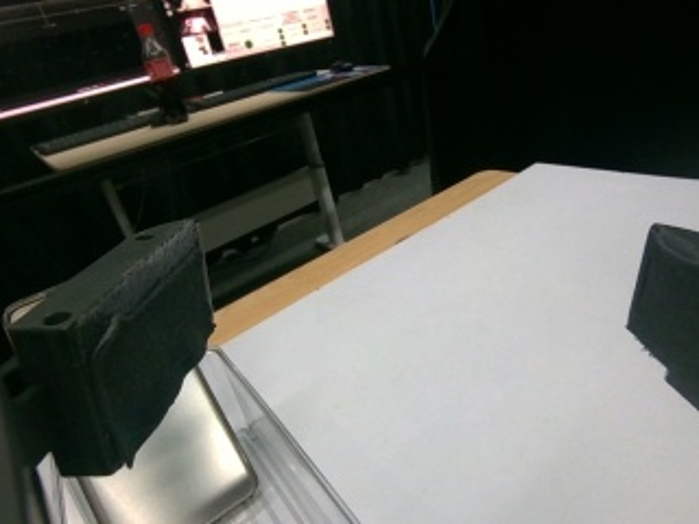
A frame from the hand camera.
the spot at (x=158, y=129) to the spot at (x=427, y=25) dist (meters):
1.83
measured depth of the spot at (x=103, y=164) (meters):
1.01
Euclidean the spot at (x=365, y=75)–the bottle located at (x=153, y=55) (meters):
0.55
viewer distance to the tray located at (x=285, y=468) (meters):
0.30
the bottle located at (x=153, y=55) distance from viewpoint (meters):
1.23
